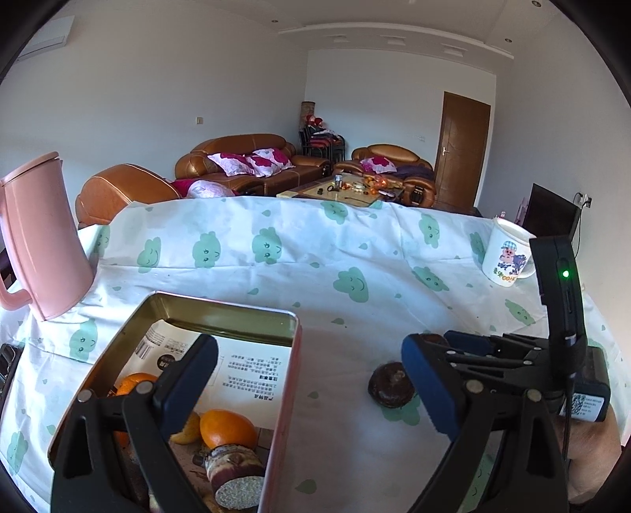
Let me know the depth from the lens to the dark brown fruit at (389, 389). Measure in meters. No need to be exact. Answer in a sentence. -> From the viewpoint of this photo, the dark brown fruit at (389, 389) is 0.16 meters away.
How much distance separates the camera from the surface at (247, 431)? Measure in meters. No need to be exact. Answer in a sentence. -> The distance between the camera and the surface at (247, 431) comes out to 0.12 meters.
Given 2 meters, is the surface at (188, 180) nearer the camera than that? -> Yep.
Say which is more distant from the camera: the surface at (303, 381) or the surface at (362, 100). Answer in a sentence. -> Between the surface at (362, 100) and the surface at (303, 381), the one that lies farther from the camera is the surface at (362, 100).
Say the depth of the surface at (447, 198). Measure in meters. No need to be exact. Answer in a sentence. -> The z-distance from the camera to the surface at (447, 198) is 3.70 meters.
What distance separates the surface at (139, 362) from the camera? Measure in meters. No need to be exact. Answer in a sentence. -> The surface at (139, 362) appears at a camera distance of 0.17 meters.
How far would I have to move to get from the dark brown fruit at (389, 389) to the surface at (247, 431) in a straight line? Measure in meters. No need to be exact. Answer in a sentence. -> The Euclidean distance from the dark brown fruit at (389, 389) to the surface at (247, 431) measures 0.11 meters.
